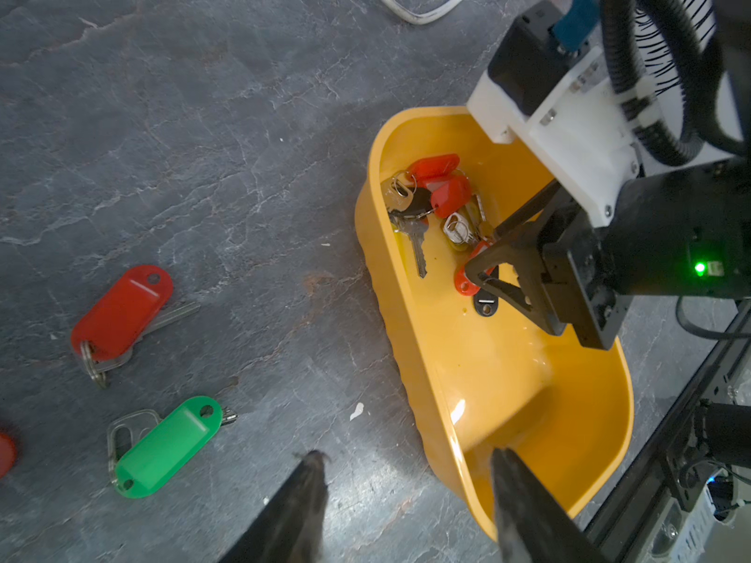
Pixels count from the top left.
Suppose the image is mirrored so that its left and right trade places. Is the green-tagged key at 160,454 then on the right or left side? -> right
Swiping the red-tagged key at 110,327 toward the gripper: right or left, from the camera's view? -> right
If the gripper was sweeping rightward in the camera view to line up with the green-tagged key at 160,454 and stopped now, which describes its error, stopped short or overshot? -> overshot
